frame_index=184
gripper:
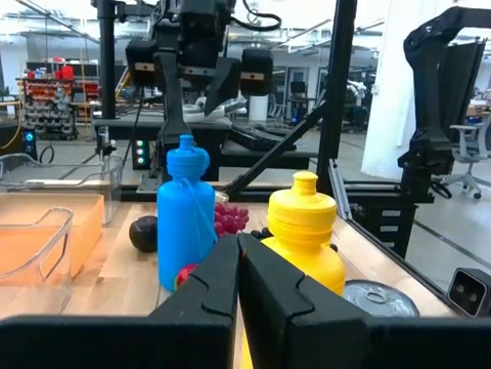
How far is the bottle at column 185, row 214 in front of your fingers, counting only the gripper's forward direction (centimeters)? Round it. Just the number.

25

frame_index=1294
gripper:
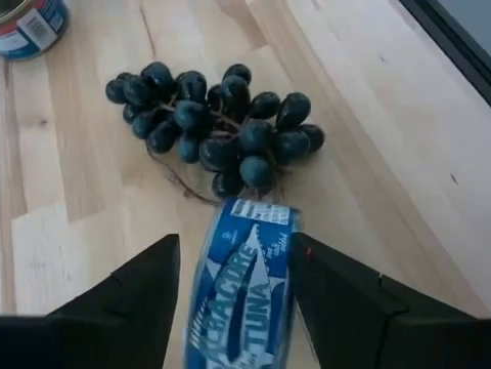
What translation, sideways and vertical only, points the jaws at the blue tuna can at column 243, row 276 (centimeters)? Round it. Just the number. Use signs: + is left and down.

[0, 1]

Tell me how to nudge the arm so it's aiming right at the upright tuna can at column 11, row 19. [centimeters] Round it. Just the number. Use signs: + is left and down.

[17, -9]

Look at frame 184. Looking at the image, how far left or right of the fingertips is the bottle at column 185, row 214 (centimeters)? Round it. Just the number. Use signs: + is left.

4

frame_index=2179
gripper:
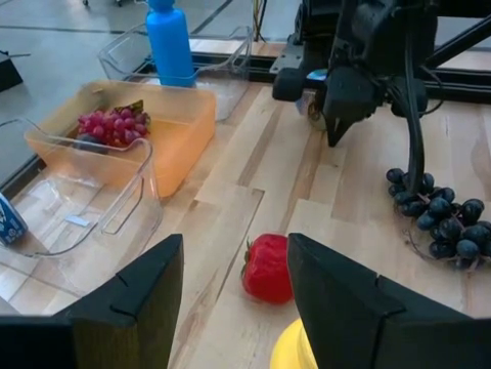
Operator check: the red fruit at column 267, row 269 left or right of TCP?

right

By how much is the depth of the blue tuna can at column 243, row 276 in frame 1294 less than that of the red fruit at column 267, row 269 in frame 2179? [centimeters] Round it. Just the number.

20

